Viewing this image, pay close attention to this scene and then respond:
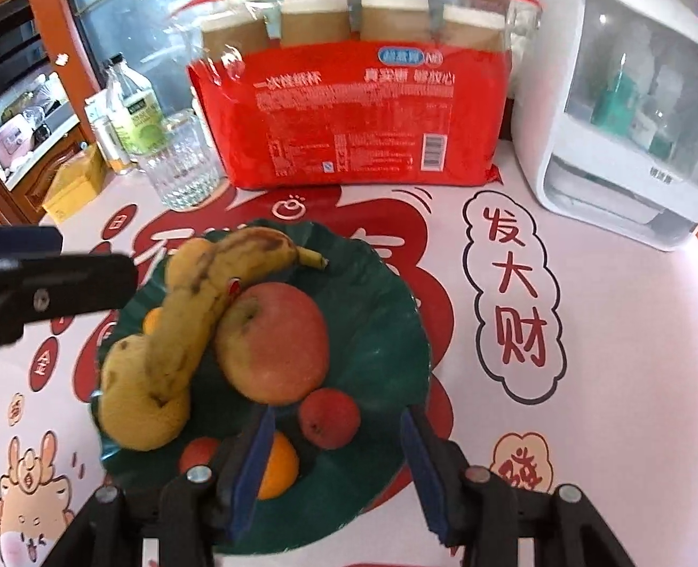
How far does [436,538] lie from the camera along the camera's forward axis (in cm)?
13.8

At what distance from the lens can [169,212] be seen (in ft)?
1.087

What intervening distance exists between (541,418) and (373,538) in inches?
5.18

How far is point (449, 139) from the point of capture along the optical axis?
0.271m

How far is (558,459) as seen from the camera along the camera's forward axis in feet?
0.514

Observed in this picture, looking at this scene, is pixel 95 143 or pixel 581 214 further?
pixel 95 143

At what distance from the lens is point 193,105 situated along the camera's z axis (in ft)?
1.201

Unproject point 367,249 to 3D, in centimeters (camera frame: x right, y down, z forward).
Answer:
(1.3, -2.4, 23.2)

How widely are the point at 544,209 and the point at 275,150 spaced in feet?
0.910

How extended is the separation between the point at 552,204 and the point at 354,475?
0.309 m

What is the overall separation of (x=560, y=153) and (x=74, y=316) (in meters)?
0.338

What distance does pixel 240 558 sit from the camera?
133 millimetres

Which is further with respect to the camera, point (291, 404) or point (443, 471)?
point (291, 404)

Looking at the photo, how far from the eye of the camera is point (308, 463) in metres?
0.161

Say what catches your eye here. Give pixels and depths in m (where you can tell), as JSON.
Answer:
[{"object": "white appliance", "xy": [640, 120]}, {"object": "spotted banana", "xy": [197, 322], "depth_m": 0.153}, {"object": "dark green plate", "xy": [389, 312], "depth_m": 0.206}, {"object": "red-yellow apple", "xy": [277, 344], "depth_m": 0.155}, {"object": "drinking glass", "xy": [181, 162]}]

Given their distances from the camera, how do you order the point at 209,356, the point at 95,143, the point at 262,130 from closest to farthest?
1. the point at 209,356
2. the point at 262,130
3. the point at 95,143

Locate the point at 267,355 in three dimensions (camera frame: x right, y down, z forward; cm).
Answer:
(-4.0, 3.5, 15.2)

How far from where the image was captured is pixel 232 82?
8.81 inches
